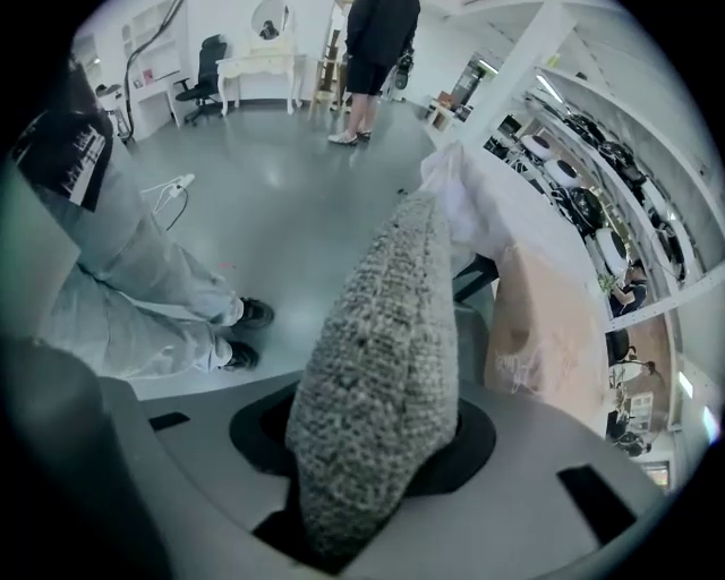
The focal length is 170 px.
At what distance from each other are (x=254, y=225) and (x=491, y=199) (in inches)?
42.94

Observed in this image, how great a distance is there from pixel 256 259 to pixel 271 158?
1.01 m

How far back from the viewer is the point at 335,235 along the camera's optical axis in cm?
99.0

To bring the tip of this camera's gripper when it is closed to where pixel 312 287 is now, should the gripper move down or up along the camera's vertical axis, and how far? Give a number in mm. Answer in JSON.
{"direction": "up", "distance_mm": 52}

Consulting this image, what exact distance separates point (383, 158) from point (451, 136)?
6.432ft

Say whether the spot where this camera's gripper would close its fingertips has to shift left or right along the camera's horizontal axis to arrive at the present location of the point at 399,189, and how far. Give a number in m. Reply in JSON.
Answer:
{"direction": "right", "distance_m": 0.326}

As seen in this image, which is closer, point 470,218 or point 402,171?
point 470,218

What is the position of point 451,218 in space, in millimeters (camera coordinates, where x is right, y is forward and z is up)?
(232, 399, 179)

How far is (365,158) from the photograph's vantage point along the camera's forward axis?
1411 mm

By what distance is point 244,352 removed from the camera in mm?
602

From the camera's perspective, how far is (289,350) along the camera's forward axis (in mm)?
702

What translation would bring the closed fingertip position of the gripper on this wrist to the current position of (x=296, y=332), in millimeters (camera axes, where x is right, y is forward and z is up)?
(-292, 632, -154)

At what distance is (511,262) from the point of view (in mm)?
191

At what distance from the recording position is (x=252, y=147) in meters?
1.14

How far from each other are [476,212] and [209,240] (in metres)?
1.22

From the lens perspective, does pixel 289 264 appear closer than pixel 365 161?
Yes

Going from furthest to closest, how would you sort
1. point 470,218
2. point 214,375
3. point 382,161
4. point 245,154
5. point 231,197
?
1. point 382,161
2. point 245,154
3. point 231,197
4. point 214,375
5. point 470,218

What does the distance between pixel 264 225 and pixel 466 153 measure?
100.9cm

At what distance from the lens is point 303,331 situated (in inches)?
29.43

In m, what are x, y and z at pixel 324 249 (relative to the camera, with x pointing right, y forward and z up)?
(-0.209, 0.933, 0.208)

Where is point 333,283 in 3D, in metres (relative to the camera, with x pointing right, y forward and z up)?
(-0.145, 0.870, 0.017)

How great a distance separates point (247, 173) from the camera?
101.7cm

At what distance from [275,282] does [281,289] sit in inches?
1.88

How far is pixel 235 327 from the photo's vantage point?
0.68 metres

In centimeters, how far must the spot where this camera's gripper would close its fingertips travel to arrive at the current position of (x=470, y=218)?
37.3

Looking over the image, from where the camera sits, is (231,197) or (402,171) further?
(402,171)

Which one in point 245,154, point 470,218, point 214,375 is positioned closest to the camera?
point 470,218
